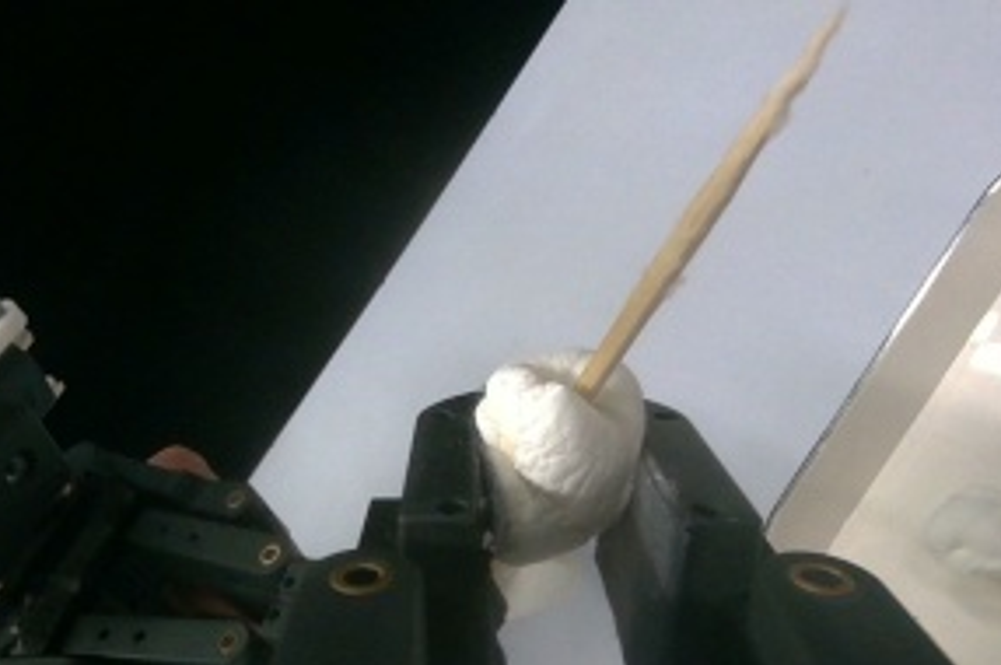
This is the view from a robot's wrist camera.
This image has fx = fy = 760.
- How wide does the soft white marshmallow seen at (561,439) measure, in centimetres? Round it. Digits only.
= 2
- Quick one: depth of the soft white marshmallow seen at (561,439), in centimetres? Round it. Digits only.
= 9
